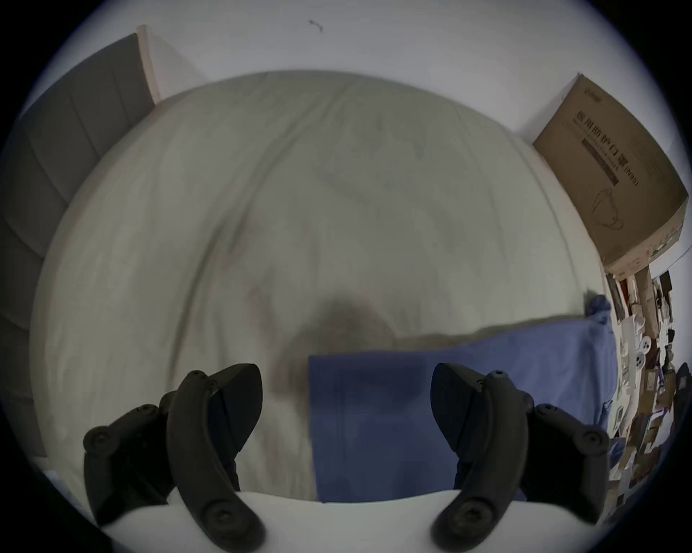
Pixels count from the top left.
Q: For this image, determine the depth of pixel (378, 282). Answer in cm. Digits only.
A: 13.9
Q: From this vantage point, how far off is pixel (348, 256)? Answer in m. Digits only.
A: 0.144
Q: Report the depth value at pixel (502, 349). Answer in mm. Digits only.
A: 127
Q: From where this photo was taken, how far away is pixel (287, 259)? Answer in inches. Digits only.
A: 5.4
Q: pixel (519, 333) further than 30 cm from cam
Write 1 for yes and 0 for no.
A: 0
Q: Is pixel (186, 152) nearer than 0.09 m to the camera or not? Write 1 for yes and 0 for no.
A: 0
